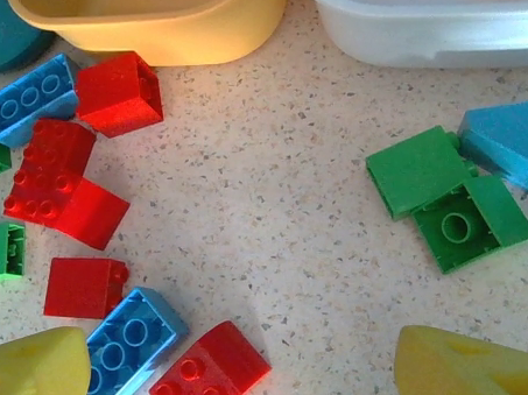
Which way would a fan aimed from the red brick seen at column 209, row 380 at the blue brick seen at column 125, row 351 push the air, left or right as seen by the camera?
left
Which image direction, right or left, takes a centred tool away from the white tray seen at column 442, row 25?
left
Which half of the photo would a careless crop have to discard to lose the blue brick seen at column 125, row 351, right or left?
left
I want a half-size crop that includes the part of the white tray seen at column 442, row 25. Which half do I discard, right or left?
left
